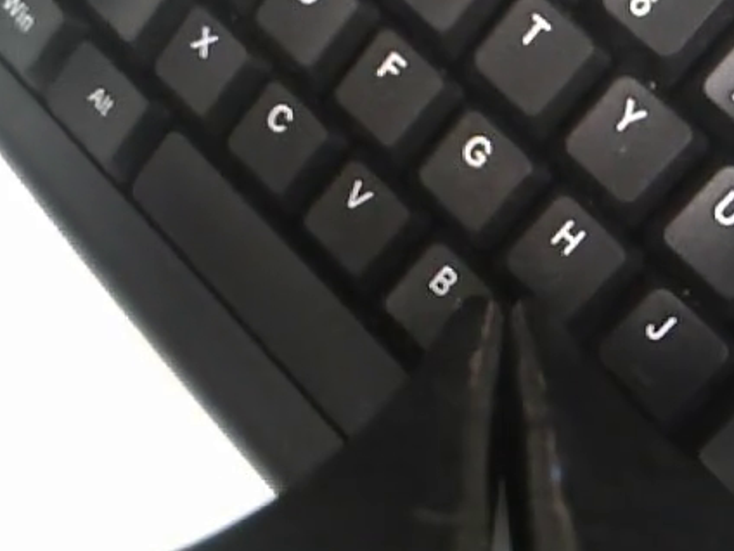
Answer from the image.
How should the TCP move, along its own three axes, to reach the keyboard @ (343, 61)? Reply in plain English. 1.0 inches to the left, 1.6 inches up and 1.4 inches forward to get there.
